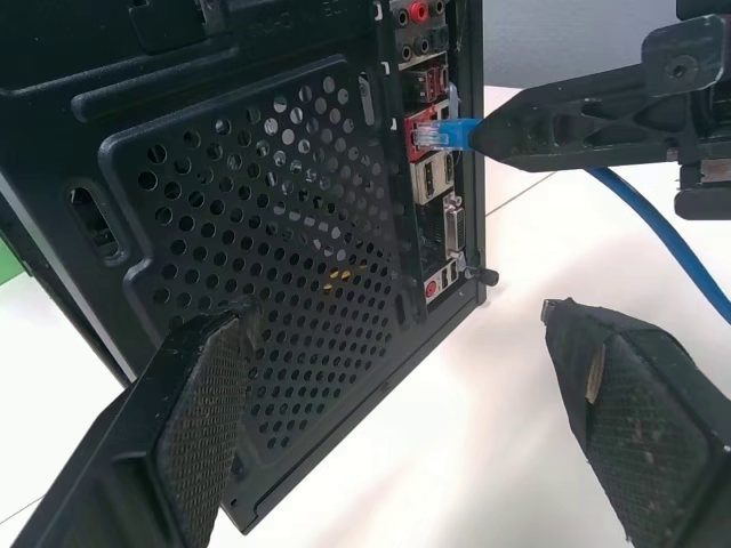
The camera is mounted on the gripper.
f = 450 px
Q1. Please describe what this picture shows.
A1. A robotic gripper holds the blue connector of a cable at a port on a black computer case with a perforated panel, which rests on a white surface.

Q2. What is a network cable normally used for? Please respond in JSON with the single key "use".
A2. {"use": "connecting devices to a wired network to transmit data"}

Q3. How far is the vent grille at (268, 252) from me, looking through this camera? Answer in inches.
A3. 6.0

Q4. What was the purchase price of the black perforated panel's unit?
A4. The photo cannot show that.

